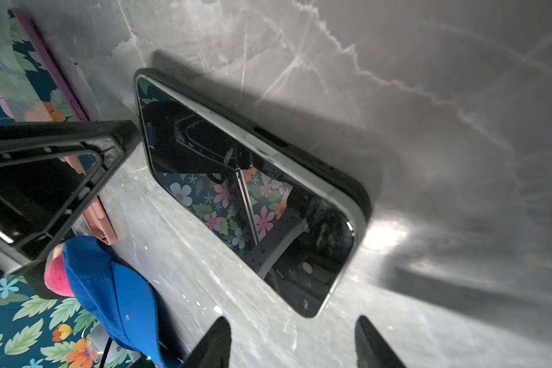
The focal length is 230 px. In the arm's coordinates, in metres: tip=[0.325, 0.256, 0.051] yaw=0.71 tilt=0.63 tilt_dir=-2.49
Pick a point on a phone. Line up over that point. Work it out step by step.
Phone: pixel (287, 210)
Spot straight below the gripper: (310, 296)
Gap right in the image ≈ -0.015 m
Gap up in the image ≈ 0.038 m
Image right, in the arm's axes = (cos(yaw), sin(yaw)) = (cos(0.71), sin(0.71)) = (0.758, 0.652)
Image up, in the arm's axes = (-sin(yaw), cos(yaw)) = (-0.652, 0.758)
Move = gap right × image right + gap up × image up = -0.015 × (0.758, 0.652) + 0.038 × (-0.652, 0.758) = (-0.036, 0.019) m
New position = tip + move = (0.325, 0.256) + (-0.036, 0.019) = (0.289, 0.275) m
Length of the move = √((-0.036)² + 0.019²) = 0.041 m
Already lined up (within 0.02 m)? 0.041 ≥ 0.02, so no
